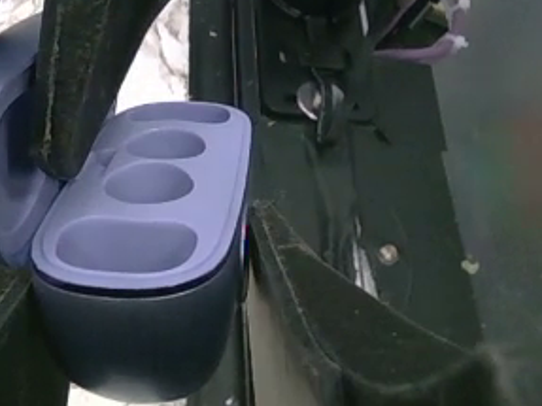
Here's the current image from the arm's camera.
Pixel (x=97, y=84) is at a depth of 3.9 inches.
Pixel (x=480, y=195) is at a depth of 17.5 inches.
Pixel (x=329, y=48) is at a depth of 18.0 inches.
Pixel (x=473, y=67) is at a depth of 19.4 inches.
